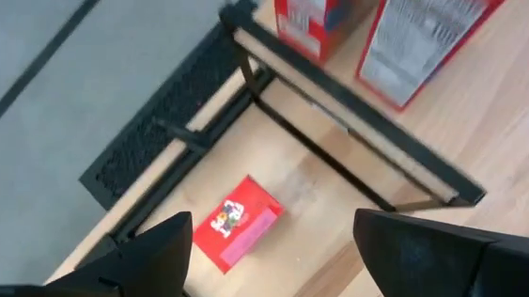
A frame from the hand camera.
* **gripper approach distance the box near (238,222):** 11.7 centimetres.
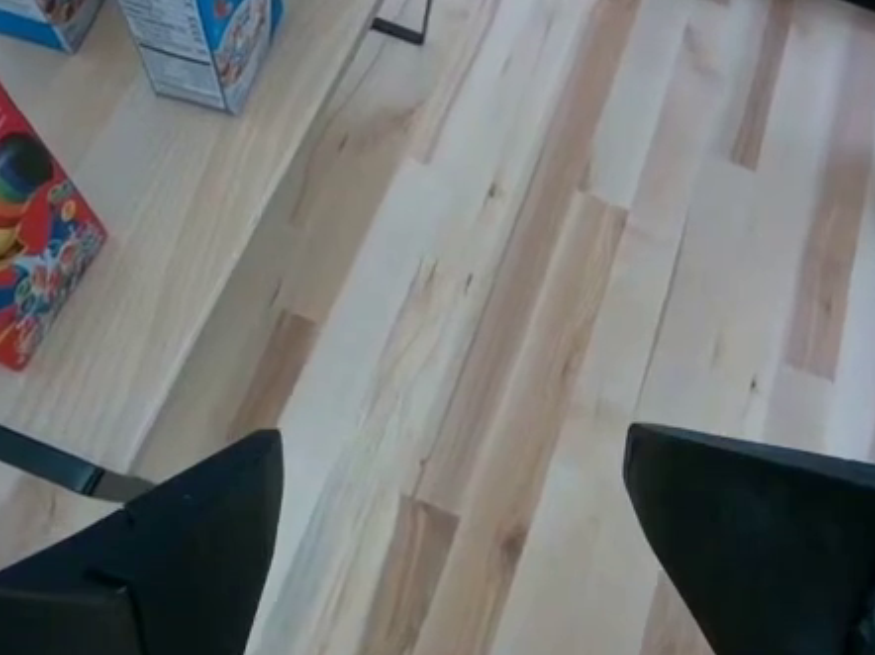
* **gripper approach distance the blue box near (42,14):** 23.0 centimetres.
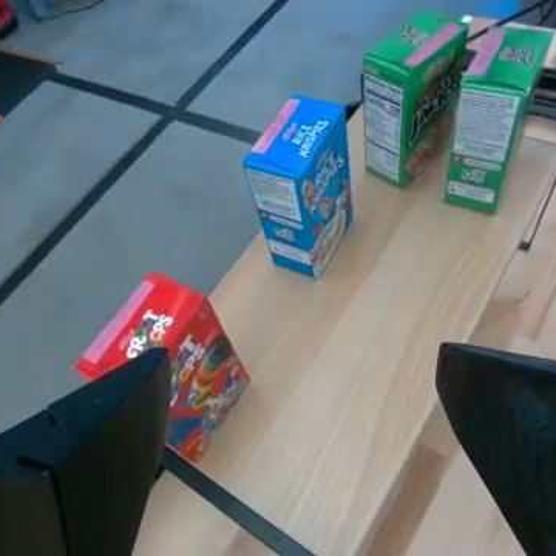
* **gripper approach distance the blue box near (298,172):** 22.7 centimetres.
